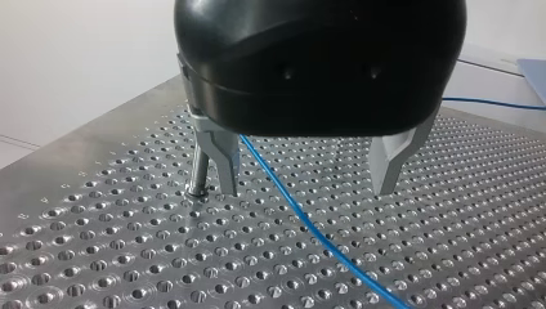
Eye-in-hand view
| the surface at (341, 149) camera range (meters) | 0.445 |
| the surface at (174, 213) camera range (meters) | 0.281 |
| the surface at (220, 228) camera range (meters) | 0.276 |
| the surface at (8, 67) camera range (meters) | 1.378 |
